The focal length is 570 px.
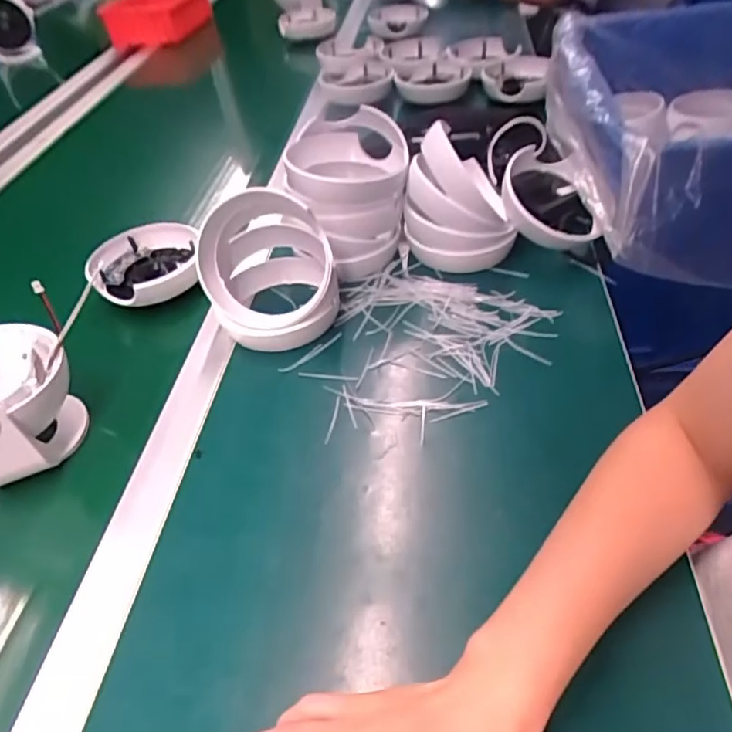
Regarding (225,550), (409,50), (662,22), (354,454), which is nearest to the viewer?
(225,550)

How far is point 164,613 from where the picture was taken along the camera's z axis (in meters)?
0.349

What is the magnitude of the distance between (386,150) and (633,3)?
1081mm

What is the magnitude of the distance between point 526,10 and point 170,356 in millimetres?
1198

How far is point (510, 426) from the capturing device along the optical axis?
0.436 m

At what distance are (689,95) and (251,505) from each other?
2.635 ft

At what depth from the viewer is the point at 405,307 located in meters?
0.551

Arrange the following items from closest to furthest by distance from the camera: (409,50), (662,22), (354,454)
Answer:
(354,454)
(662,22)
(409,50)

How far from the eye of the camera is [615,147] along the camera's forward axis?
52.1 cm

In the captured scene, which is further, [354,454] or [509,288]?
[509,288]

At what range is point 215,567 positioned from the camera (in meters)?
0.370

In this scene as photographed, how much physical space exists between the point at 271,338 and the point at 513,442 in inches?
9.04

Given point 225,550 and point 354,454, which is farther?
point 354,454

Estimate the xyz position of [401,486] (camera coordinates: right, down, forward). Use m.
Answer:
(0.026, 0.086, 0.405)

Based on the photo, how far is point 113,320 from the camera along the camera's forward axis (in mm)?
596

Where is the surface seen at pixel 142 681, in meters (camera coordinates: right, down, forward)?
(-0.126, 0.179, 0.322)

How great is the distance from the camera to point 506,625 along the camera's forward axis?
276mm

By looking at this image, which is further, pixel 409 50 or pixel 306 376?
pixel 409 50

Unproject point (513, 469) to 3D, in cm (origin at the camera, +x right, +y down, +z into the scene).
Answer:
(10.7, 7.5, 40.7)

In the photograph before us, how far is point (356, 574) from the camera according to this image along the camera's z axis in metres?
0.360

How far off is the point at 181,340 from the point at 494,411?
335 mm

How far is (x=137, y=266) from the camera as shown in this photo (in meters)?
0.630

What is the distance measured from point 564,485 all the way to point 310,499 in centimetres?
18.0
